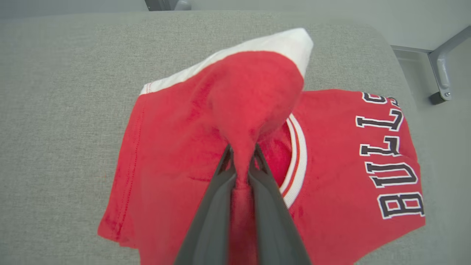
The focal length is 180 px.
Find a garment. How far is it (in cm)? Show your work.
Pixel: (331, 133)
Opposite edges: (121, 146), (413, 146)
Span in the image = 413 − 121 = 292 px
Physical span ≈ 32.2 cm
Distance = focal length × physical span / span in the image = 180 × 32.2 / 292 = 19.8 cm
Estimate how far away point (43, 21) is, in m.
0.248
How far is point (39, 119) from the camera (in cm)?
20.1
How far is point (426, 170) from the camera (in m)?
0.208
